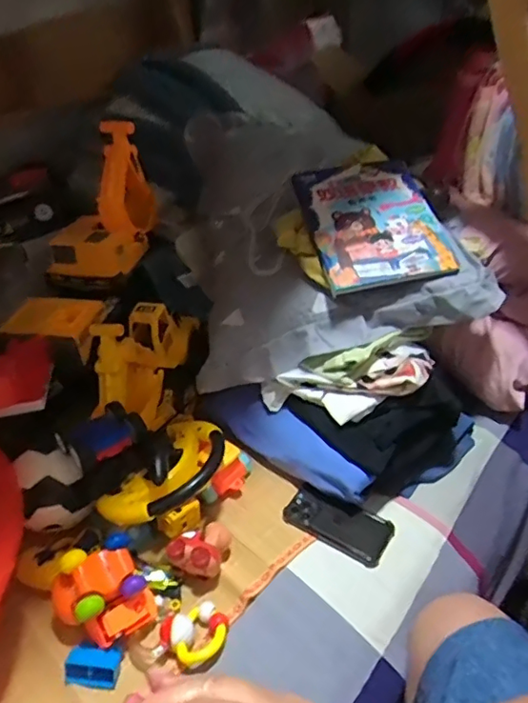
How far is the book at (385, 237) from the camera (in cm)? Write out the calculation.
Edge pixels: (312, 241), (438, 218)
Physical span parallel to the image plane ≈ 20.2 cm
Apparent span = sqrt((438 - 312)^2 + (241 - 218)^2) = 128 px
Focal length ≈ 550 px
Depth = focal length * physical span / apparent span = 550 * 20.2 / 128 = 86.8 cm
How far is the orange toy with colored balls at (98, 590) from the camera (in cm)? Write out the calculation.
Edge pixels: (69, 550), (113, 644)
Physical span parallel to the image plane ≈ 12.5 cm
Apparent span = sqrt((113 - 69)^2 + (644 - 550)^2) = 104 px
Depth = focal length * physical span / apparent span = 550 * 12.5 / 104 = 66.1 cm
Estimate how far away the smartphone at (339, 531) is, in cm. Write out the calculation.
Edge pixels: (292, 498), (385, 548)
Physical span parallel to the image plane ≈ 14.7 cm
Apparent span = sqrt((385 - 292)^2 + (548 - 498)^2) = 106 px
Depth = focal length * physical span / apparent span = 550 * 14.7 / 106 = 76.3 cm
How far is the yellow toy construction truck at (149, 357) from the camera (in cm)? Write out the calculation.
Edge pixels: (148, 303), (149, 429)
Physical span parallel to the image plane ≈ 20.8 cm
Apparent span = sqrt((149 - 148)^2 + (429 - 303)^2) = 126 px
Depth = focal length * physical span / apparent span = 550 * 20.8 / 126 = 90.8 cm
